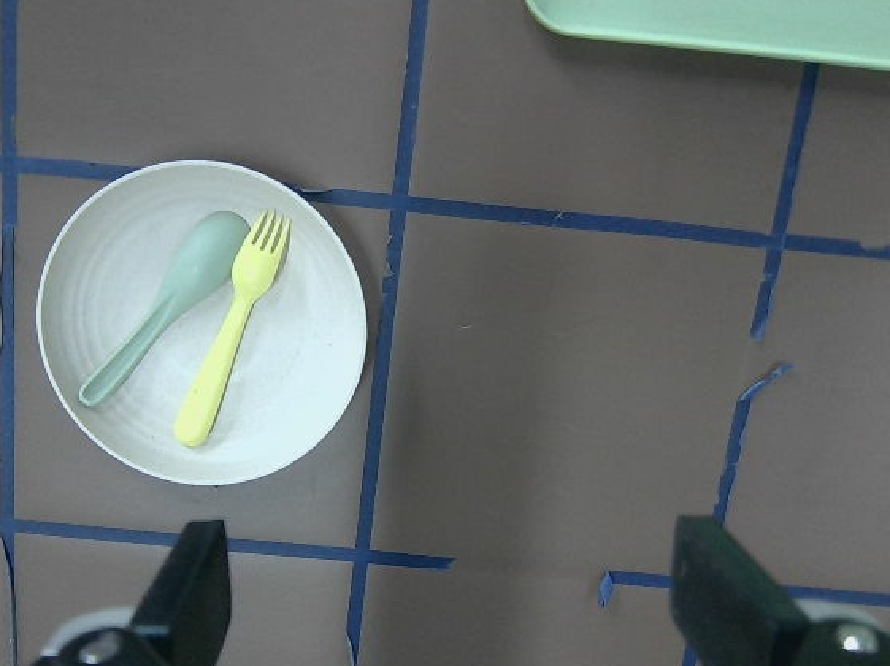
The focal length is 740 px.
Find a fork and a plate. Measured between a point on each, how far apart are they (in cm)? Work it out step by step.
Fork: pixel (260, 256), depth ≈ 44.4 cm
Plate: pixel (295, 376), depth ≈ 47.5 cm
Gap in the image plane ≈ 7.5 cm
Depth gap = 47.5 − 44.4 = 3.1 cm
Total distance = √(gap in the image plane² + depth gap²) = √(7.5² + 3.1²) = 8.1 cm
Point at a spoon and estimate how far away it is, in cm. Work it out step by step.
Position in the image: (200, 265)
Edges: (113, 392), (235, 216)
Apparent span = √((235 − 113)² + (392 − 216)²) = 214 px
True span ≈ 13.4 cm
Depth = focal length × true span / apparent span = 740 × 13.4 / 214 = 46.3 cm
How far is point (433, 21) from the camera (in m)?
0.43
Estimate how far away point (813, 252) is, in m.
0.46
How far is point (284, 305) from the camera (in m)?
0.47
